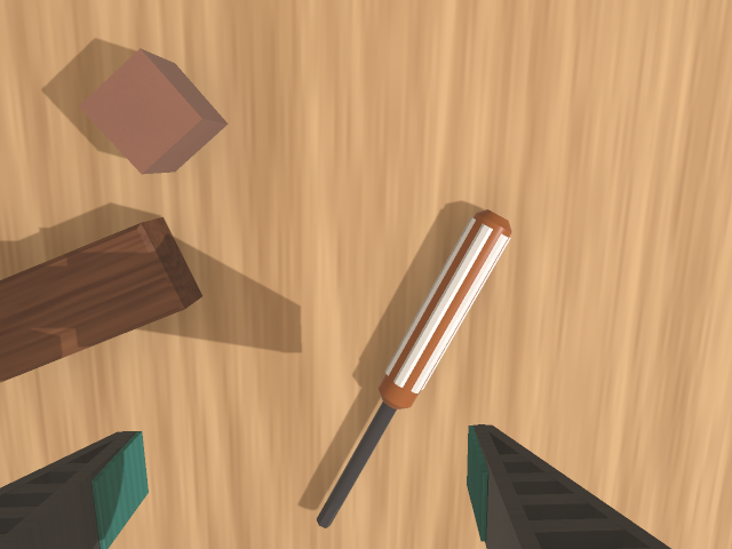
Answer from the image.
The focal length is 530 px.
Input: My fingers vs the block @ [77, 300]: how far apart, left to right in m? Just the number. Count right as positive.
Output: -0.080
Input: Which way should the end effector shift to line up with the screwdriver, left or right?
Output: right
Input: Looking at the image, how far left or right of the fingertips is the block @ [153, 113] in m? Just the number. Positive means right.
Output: -0.048
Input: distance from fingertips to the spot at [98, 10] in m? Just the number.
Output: 0.158
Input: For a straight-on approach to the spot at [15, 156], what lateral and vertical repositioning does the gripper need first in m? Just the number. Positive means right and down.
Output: -0.106, -0.079
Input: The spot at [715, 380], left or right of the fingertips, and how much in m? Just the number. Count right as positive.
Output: 0.150
